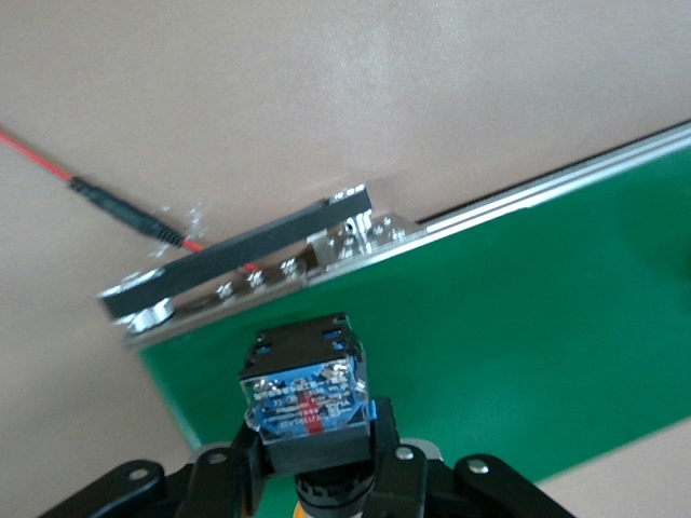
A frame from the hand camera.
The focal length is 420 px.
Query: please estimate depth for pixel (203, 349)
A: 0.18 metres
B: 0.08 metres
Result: A
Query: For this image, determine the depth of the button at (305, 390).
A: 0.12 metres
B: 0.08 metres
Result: A
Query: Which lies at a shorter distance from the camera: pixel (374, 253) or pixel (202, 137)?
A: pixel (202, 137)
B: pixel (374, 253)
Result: B
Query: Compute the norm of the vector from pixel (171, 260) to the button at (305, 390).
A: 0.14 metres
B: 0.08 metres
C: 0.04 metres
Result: A
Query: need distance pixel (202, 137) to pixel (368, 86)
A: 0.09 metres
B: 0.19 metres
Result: A
